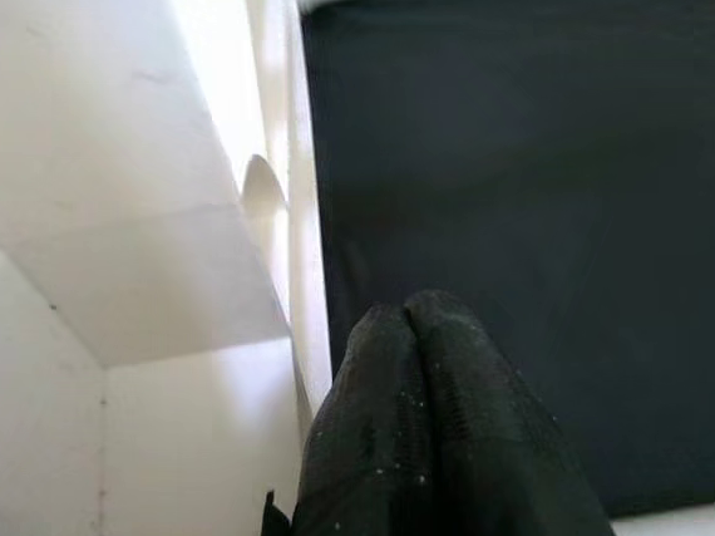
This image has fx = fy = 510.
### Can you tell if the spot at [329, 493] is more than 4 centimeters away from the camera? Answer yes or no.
Yes

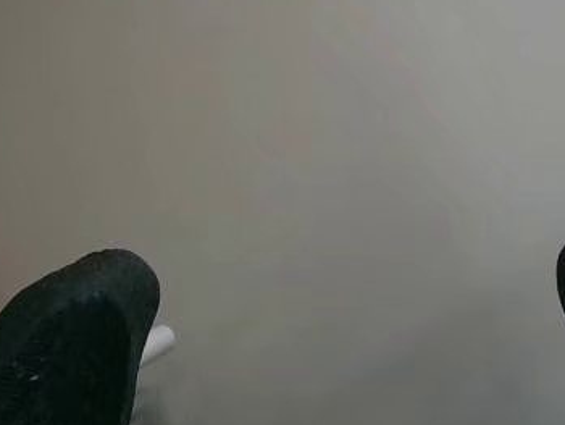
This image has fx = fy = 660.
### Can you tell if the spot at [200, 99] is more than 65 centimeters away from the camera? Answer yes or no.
Yes

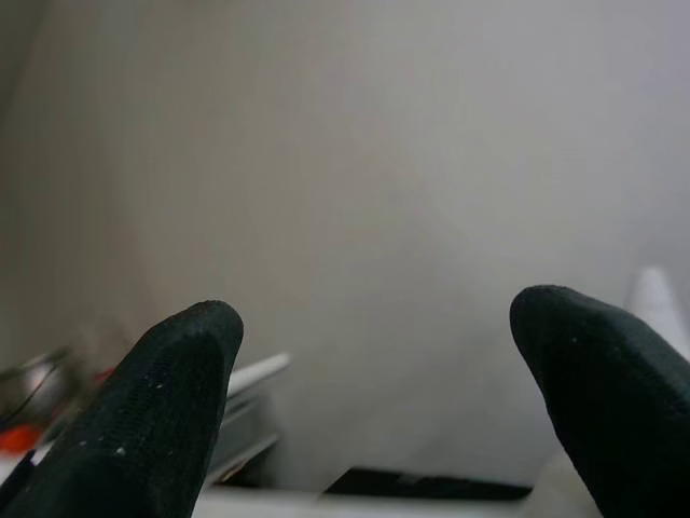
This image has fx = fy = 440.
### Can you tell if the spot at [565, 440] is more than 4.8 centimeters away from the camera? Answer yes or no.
Yes

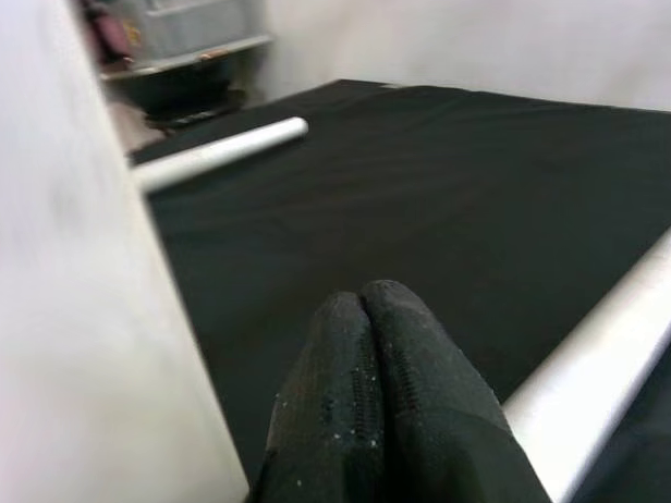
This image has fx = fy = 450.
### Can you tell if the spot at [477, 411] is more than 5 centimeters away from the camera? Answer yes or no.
Yes

